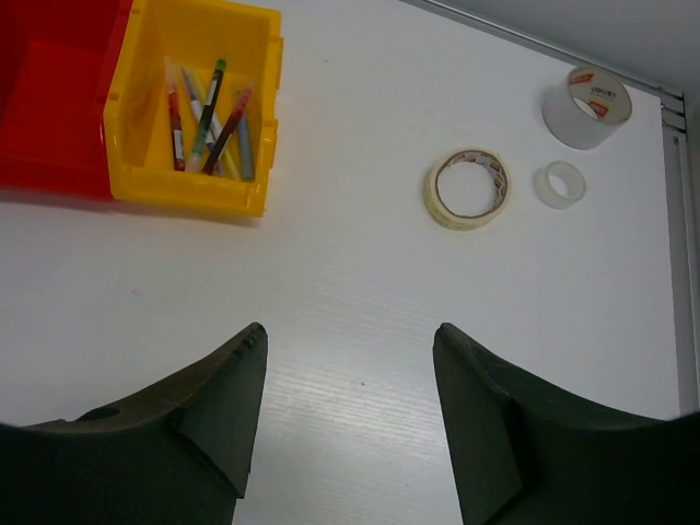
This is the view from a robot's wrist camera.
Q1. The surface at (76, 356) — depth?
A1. 32 cm.

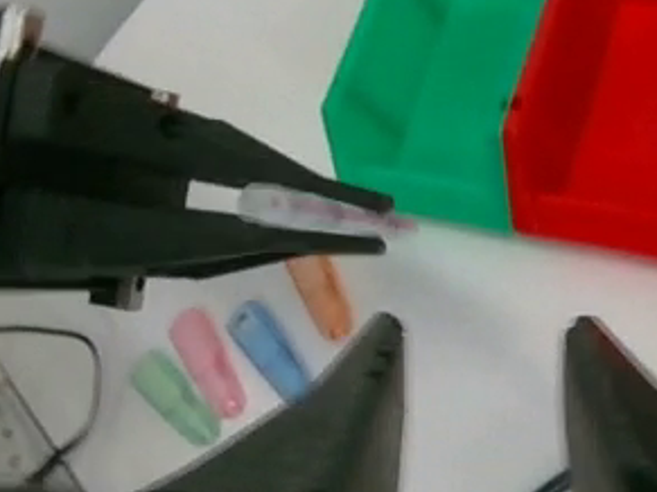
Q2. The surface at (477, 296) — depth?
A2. 52 cm.

